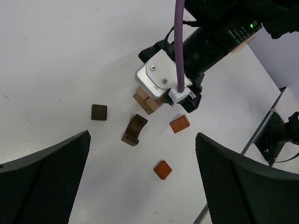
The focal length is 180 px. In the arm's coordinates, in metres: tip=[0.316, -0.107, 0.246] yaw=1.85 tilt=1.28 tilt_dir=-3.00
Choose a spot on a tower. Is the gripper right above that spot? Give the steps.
Tower: pixel (147, 101)
Spot straight below the gripper: (94, 161)
Offset right in the picture ≈ 0.093 m
Offset up in the picture ≈ 0.132 m
Picture right, in the arm's axes = (cos(yaw), sin(yaw)) = (cos(1.85), sin(1.85)) = (-0.276, 0.961)
Picture up, in the arm's axes = (-sin(yaw), cos(yaw)) = (-0.961, -0.276)
Move = offset right × picture right + offset up × picture up = 0.093 × (-0.276, 0.961) + 0.132 × (-0.961, -0.276) = (-0.153, 0.053) m
New position = tip + move = (0.316, -0.107) + (-0.153, 0.053) = (0.163, -0.054) m
Distance to move = √((-0.153)² + 0.053²) = 0.162 m
Lined up (within 0.02 m)? 0.162 ≥ 0.02, so no
